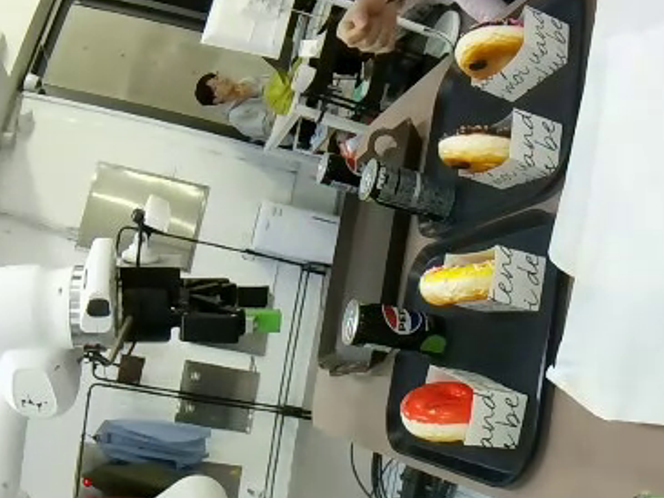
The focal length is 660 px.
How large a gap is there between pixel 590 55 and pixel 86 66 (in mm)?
4320

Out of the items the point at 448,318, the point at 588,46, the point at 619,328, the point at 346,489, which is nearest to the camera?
the point at 619,328

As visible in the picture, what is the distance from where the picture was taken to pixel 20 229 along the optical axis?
13.213ft

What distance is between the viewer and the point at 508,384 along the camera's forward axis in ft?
1.972

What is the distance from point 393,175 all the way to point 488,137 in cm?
18.0

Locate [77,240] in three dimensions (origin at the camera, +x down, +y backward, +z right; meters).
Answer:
(-0.086, -4.117, -1.673)

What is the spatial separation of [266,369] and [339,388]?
328.9 centimetres

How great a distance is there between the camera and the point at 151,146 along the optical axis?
4300 mm

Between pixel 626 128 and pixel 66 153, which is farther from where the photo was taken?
pixel 66 153

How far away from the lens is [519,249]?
634 mm

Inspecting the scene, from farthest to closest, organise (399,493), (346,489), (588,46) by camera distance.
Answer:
(346,489) → (399,493) → (588,46)

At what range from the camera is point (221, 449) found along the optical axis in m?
4.150

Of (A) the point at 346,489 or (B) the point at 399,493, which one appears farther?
(A) the point at 346,489

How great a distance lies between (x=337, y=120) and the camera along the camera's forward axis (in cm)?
332.8

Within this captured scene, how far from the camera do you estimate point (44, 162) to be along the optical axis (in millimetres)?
4116

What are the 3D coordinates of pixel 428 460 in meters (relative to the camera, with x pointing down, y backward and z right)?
(0.236, -0.704, 0.105)

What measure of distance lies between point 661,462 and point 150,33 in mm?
4551

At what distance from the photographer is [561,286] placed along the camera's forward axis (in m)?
0.553

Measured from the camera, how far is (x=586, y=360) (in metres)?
0.446

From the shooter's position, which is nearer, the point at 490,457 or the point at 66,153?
the point at 490,457

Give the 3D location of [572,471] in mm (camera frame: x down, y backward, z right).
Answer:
(176, -478, 189)

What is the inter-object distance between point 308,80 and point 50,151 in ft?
6.720

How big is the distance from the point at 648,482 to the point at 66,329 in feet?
1.807
